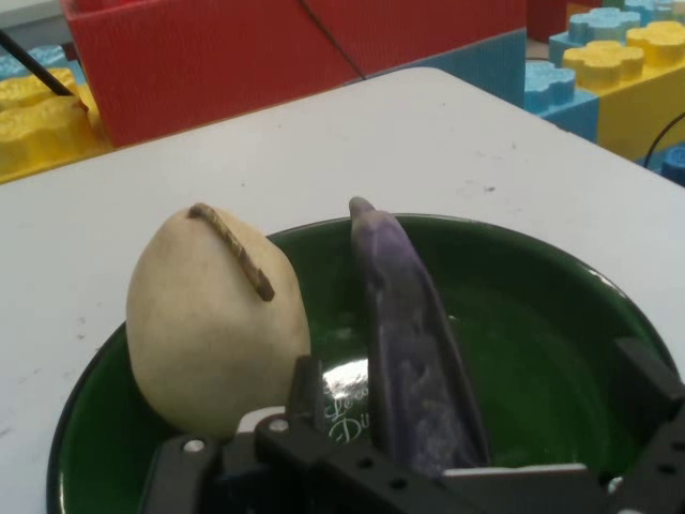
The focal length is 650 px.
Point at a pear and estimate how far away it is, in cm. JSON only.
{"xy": [217, 329], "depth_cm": 21.8}
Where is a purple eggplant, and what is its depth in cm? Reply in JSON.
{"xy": [426, 422], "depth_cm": 20.9}
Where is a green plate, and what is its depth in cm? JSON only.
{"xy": [538, 318], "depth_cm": 28.1}
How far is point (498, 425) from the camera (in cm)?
25.0
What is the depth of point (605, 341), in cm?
25.0
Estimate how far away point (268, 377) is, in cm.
23.1
